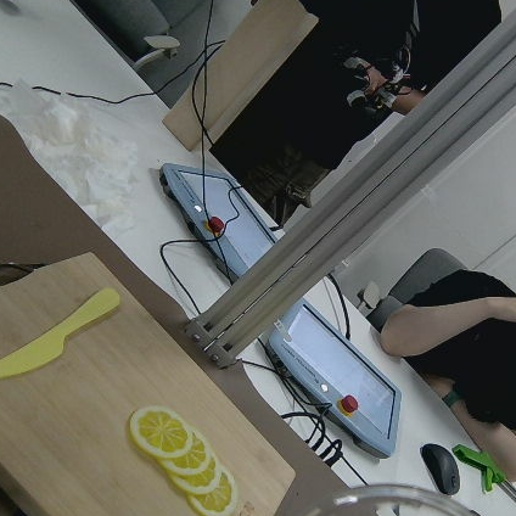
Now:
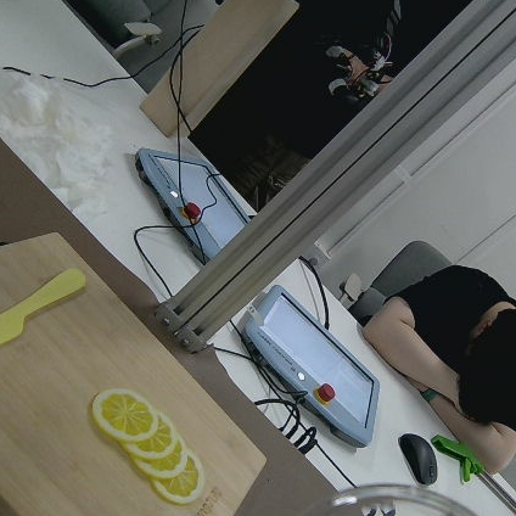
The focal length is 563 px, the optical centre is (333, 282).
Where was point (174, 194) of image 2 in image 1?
[198, 208]
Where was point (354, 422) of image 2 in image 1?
[377, 433]
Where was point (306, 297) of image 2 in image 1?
[326, 307]
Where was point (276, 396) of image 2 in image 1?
[301, 408]
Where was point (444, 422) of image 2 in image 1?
[467, 432]
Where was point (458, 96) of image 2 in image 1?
[484, 118]
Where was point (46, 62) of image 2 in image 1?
[73, 81]
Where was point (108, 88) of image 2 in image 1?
[132, 104]
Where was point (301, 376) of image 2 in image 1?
[324, 388]
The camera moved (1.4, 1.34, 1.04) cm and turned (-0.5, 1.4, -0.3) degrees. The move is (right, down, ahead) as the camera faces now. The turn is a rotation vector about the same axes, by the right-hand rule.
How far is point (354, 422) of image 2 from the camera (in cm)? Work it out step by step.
Match in image 1: (377, 433)
Lens distortion: small
Without the rotation = (377, 433) rotated by (0.5, -1.4, 0.3) degrees = (362, 428)
Shift in x = 362 - 354 = 8 px, too small to triangulate
Depth: about 97.0 cm
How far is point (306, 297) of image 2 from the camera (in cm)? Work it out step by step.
Match in image 1: (326, 307)
Lens distortion: small
Without the rotation = (326, 307) rotated by (0.5, -1.4, 0.3) degrees = (312, 302)
Shift in x = 312 - 306 = 6 px, too small to triangulate
Depth: about 123.0 cm
